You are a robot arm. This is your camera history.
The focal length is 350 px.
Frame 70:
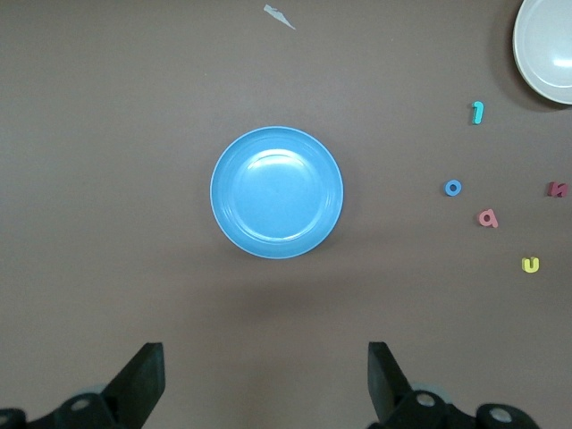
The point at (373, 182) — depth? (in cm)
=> 53.9
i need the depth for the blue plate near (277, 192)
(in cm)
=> 53.3
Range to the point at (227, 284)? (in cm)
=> 55.9
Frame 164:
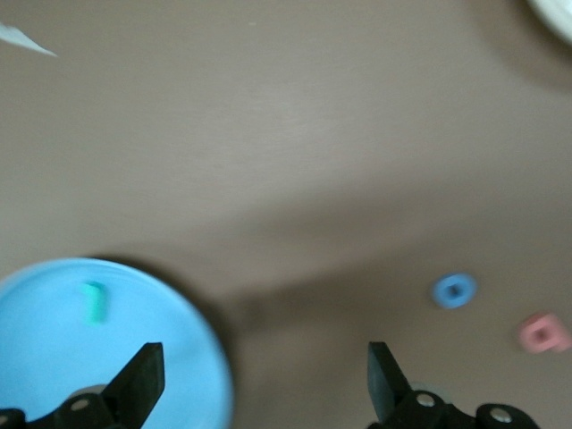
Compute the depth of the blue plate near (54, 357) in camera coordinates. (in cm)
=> 26.9
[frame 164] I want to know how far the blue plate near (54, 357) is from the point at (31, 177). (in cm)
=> 14.1
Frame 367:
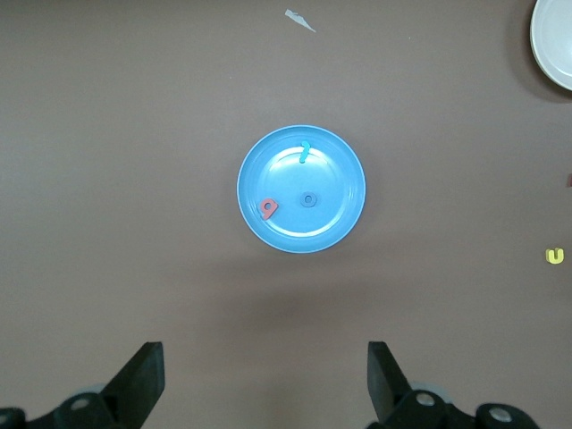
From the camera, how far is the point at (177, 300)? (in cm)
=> 58.6
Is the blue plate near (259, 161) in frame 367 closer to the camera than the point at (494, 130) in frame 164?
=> No.
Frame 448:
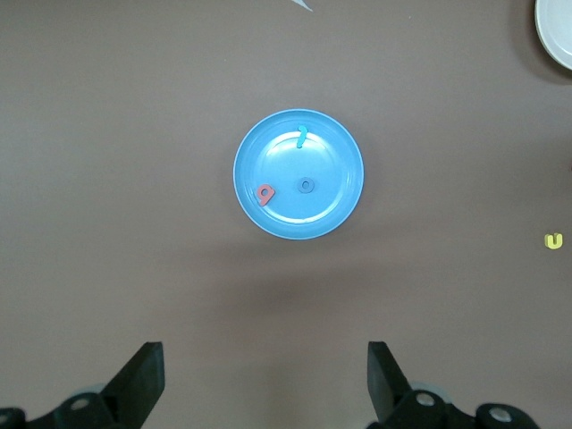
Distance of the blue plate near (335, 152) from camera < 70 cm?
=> Yes.
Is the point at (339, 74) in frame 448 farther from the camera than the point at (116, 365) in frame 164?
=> Yes.
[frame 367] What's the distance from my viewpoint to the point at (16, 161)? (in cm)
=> 56.5
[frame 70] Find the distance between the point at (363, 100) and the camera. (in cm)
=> 52.0
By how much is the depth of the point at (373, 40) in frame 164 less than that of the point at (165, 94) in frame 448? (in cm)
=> 29.4
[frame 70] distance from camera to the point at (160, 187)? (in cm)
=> 53.6
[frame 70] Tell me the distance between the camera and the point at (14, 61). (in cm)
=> 50.7
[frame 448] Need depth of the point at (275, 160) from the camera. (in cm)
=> 54.0
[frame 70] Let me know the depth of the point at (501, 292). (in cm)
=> 56.7
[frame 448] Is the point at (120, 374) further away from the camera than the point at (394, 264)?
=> No.
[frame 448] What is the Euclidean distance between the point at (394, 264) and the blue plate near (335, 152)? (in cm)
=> 20.9
